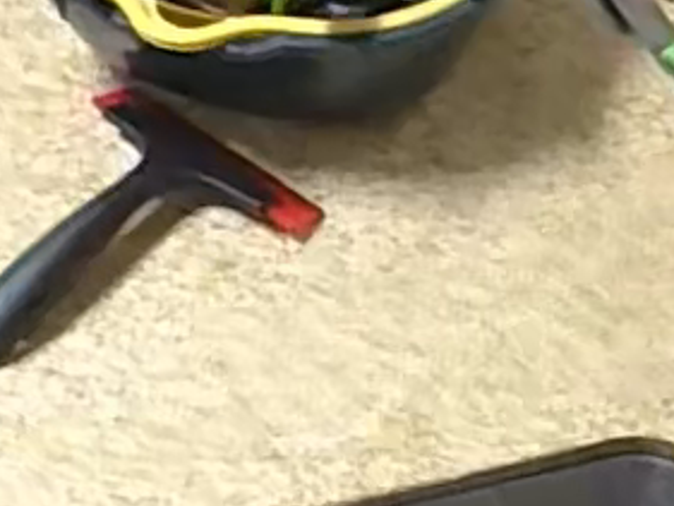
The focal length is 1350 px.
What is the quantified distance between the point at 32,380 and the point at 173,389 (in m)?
0.065

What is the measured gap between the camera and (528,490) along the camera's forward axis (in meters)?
0.616

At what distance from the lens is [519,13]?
79.3 centimetres

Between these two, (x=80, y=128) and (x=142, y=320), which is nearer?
(x=142, y=320)

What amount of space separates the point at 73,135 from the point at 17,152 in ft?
0.095

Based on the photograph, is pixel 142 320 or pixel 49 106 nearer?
pixel 142 320

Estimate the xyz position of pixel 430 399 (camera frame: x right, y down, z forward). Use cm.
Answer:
(4.4, 6.8, 62.9)

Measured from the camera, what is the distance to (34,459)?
61.8 centimetres

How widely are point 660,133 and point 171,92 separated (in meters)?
0.265

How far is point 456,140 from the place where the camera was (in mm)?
722

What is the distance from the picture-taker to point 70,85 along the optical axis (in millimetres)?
757

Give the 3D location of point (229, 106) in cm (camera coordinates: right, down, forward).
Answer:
(-5.6, -7.7, 72.8)

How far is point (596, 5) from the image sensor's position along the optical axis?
0.790 meters

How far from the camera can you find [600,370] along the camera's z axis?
2.099 ft

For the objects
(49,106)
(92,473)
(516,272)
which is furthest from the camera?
(49,106)

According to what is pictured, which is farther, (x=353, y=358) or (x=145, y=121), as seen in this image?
(x=145, y=121)

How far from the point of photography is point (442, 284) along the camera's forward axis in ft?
2.200

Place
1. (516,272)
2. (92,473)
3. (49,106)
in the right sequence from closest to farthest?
1. (92,473)
2. (516,272)
3. (49,106)

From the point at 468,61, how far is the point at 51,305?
273 mm

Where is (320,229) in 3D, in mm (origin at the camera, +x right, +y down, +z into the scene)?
(-8, -12, 686)

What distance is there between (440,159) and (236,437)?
0.627 feet

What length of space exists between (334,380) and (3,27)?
30.3cm

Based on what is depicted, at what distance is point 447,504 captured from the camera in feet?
2.017
